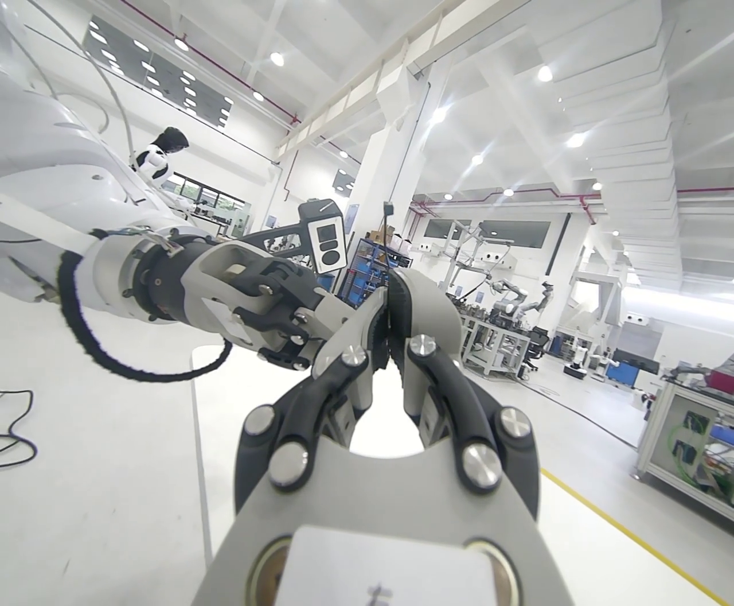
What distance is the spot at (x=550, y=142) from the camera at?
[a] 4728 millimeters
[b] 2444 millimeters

a

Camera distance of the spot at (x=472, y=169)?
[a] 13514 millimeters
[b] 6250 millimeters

b

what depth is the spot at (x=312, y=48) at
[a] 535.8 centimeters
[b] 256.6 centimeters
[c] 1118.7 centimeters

a

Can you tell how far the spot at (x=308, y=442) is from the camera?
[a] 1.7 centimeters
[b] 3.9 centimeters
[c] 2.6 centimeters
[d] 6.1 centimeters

d

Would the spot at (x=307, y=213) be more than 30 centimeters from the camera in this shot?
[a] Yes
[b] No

b

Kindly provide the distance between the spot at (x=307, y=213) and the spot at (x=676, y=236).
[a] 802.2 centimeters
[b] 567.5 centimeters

a

